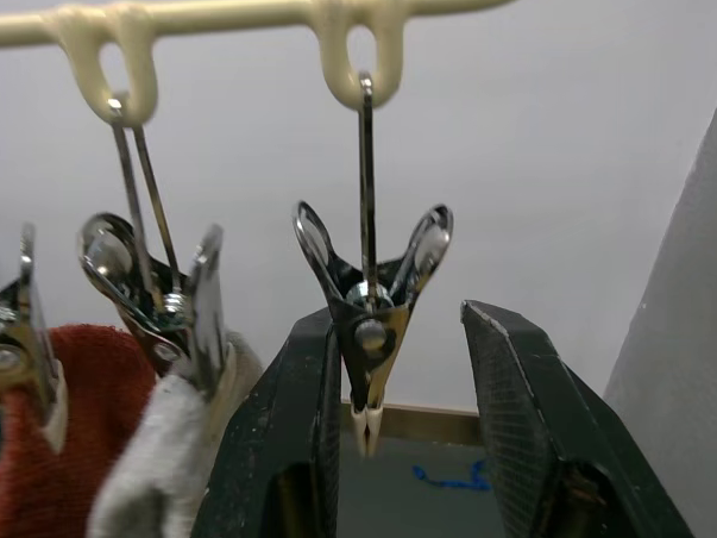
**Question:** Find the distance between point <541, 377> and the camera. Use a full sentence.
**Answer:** In this image, the depth of point <541, 377> is roughly 0.071 m.

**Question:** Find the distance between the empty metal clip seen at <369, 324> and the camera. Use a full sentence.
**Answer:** In this image, the depth of the empty metal clip seen at <369, 324> is roughly 0.098 m.

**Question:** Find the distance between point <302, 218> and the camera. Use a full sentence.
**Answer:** In this image, the depth of point <302, 218> is roughly 0.104 m.

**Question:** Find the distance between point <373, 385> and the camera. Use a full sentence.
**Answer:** In this image, the depth of point <373, 385> is roughly 0.110 m.

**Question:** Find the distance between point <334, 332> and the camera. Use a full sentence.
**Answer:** In this image, the depth of point <334, 332> is roughly 0.090 m.

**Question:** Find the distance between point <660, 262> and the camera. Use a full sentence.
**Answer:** In this image, the depth of point <660, 262> is roughly 0.778 m.

